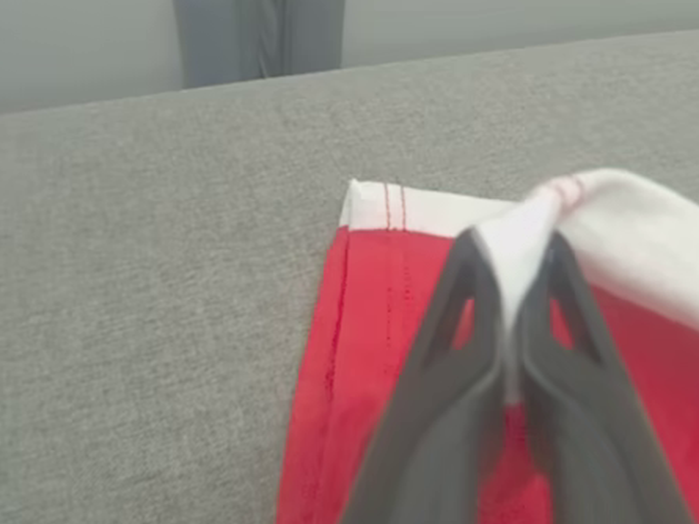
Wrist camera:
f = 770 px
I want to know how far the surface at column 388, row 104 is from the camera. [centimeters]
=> 28 cm
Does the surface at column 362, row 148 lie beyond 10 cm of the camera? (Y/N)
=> Y
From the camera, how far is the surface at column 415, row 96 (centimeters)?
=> 29 cm
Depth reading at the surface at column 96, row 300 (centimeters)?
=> 22 cm
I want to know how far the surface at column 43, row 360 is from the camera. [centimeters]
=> 21 cm
